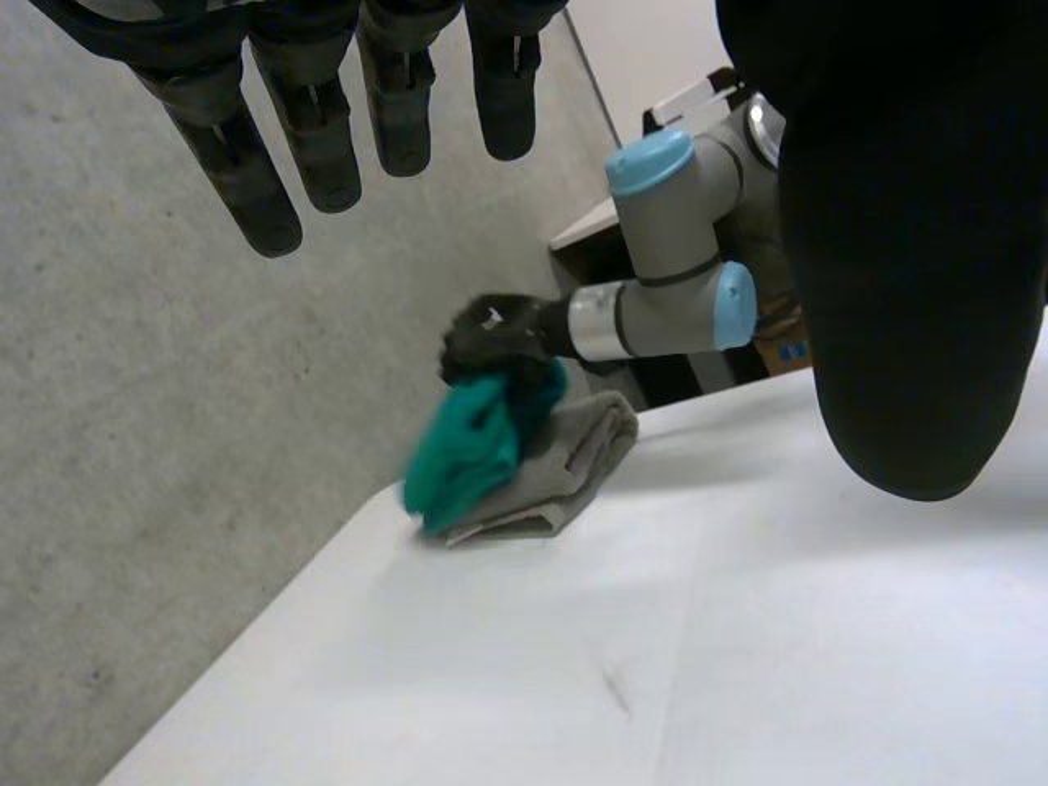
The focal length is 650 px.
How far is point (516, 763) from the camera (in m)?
0.379
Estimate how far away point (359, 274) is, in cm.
107.4
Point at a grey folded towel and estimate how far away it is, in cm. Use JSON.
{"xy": [565, 465], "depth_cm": 60.3}
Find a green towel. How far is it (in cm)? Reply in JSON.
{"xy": [475, 451], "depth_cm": 60.2}
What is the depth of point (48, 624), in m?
0.584
